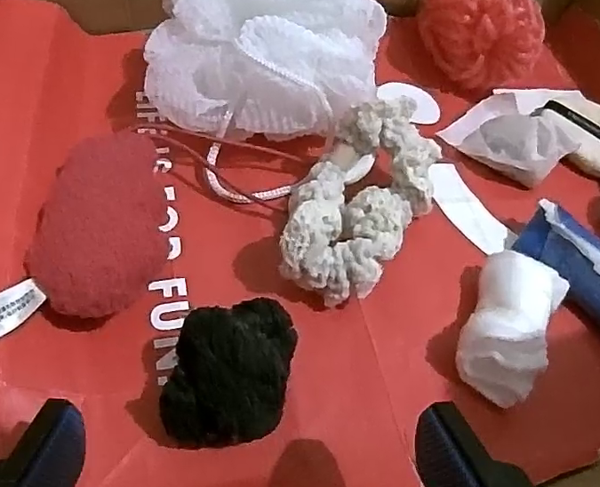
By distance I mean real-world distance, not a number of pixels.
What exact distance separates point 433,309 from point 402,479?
61mm

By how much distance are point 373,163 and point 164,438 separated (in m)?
0.117

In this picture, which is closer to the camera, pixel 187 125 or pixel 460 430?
pixel 460 430

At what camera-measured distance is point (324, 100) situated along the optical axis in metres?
0.190

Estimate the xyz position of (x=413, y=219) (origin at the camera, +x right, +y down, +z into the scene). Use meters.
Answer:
(0.043, -0.009, 0.205)

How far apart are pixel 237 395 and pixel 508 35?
200mm

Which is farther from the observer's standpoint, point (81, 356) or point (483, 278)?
point (483, 278)

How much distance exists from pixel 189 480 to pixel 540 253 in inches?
5.77

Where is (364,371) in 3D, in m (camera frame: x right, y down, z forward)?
(0.020, 0.039, 0.166)

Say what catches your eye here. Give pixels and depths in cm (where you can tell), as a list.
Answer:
- white cloth roll (510, 331): 15.6 cm
- black scrunchie (230, 371): 13.3 cm
- white mesh puff (266, 51)
- red mesh puff (479, 28)
- cream scrunchie (359, 224): 16.9 cm
- red sponge (97, 237): 15.7 cm

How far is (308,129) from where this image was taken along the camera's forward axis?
19.9cm

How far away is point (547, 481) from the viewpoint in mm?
140

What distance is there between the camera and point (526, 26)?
22.5cm

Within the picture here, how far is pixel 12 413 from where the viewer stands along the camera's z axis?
133 mm

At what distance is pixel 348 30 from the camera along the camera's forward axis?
0.626 ft

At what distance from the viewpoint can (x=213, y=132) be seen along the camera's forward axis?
198mm

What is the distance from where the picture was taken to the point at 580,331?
18.5cm

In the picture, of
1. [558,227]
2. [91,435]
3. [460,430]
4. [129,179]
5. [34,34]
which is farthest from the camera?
[34,34]
